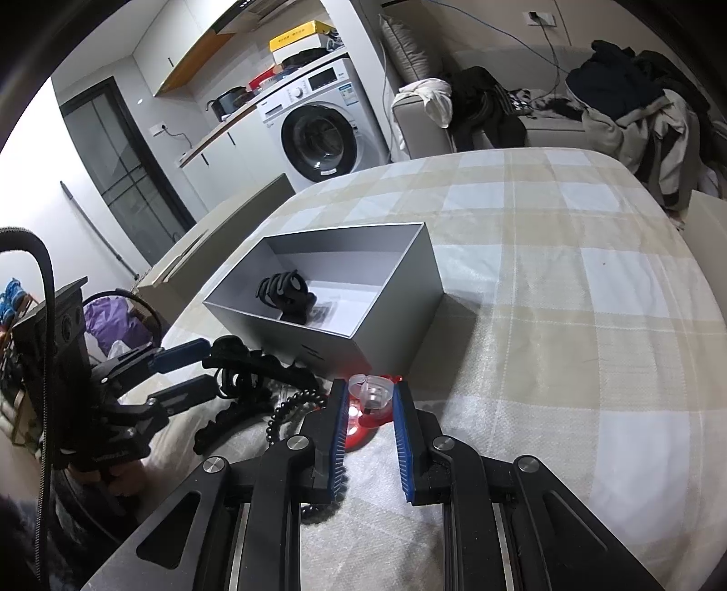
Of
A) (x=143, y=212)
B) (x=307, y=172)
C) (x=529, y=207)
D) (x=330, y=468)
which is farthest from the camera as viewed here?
(x=143, y=212)

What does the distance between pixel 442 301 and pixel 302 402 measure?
125 millimetres

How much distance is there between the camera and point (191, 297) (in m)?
0.47

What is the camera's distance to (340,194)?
47.0 centimetres

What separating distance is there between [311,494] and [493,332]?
0.15 meters

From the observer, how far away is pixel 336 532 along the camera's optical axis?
11.9cm

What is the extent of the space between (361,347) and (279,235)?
0.17m

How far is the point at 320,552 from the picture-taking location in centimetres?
11.1

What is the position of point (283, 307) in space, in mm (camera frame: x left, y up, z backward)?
(76, 7, -233)

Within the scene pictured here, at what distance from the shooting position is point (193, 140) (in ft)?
5.66

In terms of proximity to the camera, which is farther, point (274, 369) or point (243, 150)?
point (243, 150)

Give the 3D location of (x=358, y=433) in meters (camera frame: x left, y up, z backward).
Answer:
(0.008, -0.069, -0.155)

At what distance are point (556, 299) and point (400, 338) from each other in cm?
11.7

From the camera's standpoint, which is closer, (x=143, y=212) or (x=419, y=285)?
(x=419, y=285)

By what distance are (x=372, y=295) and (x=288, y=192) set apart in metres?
0.57

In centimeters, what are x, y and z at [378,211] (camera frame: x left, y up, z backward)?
(-0.9, 14.1, -36.0)

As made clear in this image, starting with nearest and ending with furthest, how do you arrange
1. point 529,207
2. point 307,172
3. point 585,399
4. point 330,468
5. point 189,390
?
point 330,468, point 585,399, point 189,390, point 529,207, point 307,172

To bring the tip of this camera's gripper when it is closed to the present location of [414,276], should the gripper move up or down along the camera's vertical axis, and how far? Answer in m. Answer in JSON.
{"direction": "up", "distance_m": 0.060}

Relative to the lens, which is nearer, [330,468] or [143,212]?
[330,468]

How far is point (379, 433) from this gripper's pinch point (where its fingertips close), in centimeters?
4.2

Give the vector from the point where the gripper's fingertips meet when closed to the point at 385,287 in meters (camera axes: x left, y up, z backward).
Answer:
(-0.006, 0.051, -0.012)

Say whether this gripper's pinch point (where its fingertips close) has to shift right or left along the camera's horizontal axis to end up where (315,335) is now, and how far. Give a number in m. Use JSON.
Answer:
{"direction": "left", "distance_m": 0.030}

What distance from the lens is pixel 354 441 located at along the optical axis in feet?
0.50

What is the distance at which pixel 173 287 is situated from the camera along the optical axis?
438 mm

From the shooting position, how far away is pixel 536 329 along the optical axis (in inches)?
6.29

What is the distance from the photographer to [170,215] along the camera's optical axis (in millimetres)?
1779

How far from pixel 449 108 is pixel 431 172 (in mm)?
684
